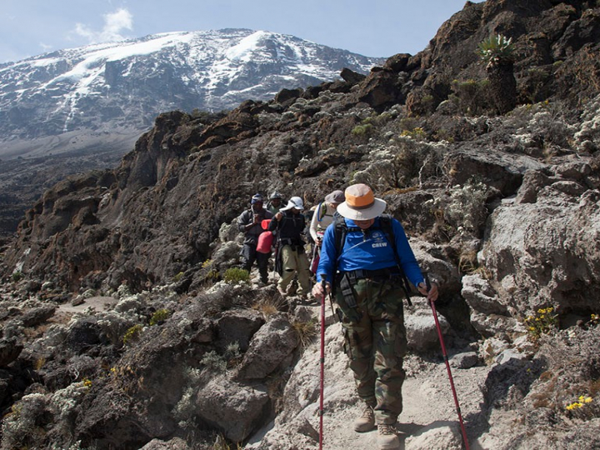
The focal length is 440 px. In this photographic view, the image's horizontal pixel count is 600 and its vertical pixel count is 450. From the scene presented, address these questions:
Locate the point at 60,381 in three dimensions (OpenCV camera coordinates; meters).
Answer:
(-4.11, 2.68, 7.29)

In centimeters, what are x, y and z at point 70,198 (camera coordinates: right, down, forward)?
(-1502, -171, 2782)

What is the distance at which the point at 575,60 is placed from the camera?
41.2ft

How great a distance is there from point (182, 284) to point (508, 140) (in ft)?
29.1

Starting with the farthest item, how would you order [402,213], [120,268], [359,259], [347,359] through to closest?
[120,268] > [402,213] > [347,359] > [359,259]

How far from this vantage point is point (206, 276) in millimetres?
10724

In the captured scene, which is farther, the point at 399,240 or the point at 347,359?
the point at 347,359

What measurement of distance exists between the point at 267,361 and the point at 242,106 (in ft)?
65.1

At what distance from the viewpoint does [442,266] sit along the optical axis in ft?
18.5

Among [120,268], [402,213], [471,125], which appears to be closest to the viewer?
[402,213]

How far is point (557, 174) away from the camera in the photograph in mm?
6134

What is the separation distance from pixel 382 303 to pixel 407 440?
112cm

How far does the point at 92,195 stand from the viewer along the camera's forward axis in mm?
28386

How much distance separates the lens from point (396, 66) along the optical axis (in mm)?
20960

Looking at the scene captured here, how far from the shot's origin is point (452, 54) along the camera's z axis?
18.6 m

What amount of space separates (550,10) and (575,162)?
44.7 feet

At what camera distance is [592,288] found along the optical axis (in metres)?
4.07

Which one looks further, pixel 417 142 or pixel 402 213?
pixel 417 142

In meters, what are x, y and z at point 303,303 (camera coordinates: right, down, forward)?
(0.05, 1.19, 6.62)

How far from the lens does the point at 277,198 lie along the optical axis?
7549 mm

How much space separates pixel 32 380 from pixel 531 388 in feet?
27.6

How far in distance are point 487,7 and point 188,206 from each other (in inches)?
587

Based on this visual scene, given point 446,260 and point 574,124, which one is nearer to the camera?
point 446,260
